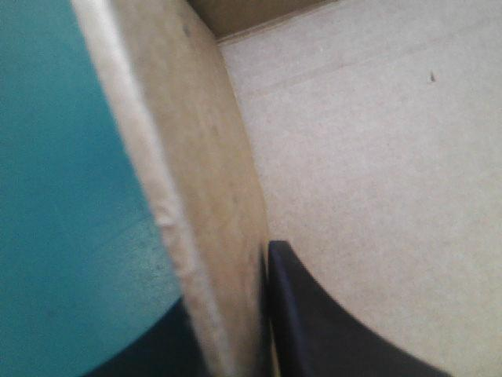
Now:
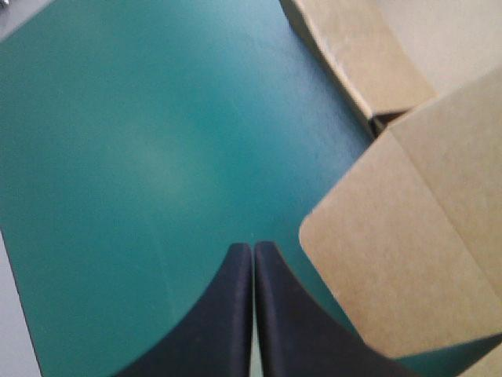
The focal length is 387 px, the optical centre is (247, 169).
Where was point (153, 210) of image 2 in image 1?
out of view
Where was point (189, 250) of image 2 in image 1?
out of view
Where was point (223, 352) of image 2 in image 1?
on the gripper
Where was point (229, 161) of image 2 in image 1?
[47, 346]
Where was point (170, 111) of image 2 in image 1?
out of view
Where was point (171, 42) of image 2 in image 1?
out of view
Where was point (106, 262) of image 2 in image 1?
out of view
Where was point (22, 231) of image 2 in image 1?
out of view
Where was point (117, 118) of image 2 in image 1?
out of view
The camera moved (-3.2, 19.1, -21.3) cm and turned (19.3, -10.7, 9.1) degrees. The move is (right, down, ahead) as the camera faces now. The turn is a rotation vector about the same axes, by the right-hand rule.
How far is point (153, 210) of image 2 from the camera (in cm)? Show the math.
Match in image 1: out of view, so can't triangulate
Depth: about 42.1 cm
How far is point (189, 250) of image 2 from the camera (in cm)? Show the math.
Match in image 1: out of view, so can't triangulate
Depth: about 39.8 cm
